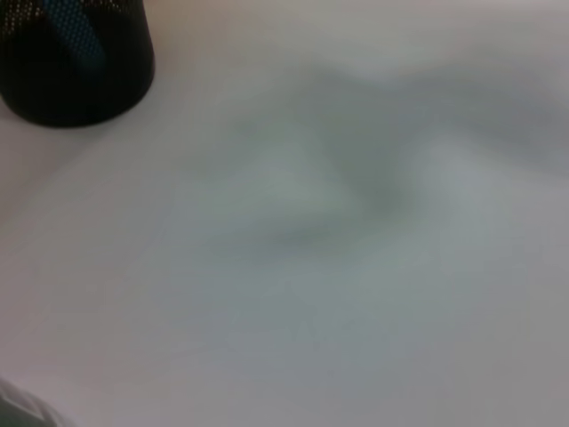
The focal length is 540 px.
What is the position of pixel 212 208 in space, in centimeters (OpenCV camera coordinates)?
(-3.0, -0.3, 24.4)

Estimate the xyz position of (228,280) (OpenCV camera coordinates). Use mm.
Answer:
(-21, 27, 227)

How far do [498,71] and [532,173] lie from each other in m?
0.067

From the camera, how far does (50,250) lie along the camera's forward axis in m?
0.230

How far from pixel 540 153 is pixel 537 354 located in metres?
0.103

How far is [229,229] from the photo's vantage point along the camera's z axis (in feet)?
0.786

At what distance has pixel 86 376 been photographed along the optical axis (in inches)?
8.08

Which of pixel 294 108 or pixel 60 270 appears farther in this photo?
pixel 294 108

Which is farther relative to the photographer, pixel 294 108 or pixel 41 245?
pixel 294 108

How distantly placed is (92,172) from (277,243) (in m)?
0.092

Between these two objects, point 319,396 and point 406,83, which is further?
point 406,83

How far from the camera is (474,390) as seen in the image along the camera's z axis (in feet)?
0.688

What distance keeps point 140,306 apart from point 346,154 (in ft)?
0.391

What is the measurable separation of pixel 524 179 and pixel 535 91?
6.0 centimetres

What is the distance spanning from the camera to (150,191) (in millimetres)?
247

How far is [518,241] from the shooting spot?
0.244m

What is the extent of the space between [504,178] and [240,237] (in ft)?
0.425

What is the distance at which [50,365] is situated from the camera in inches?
8.14

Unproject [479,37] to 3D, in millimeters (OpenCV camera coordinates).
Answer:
(113, -100, 308)

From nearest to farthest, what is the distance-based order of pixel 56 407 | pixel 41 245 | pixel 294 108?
pixel 56 407
pixel 41 245
pixel 294 108

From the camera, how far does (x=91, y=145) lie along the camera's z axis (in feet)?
0.847

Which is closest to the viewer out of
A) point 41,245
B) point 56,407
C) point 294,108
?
point 56,407

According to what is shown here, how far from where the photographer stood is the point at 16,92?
248 mm
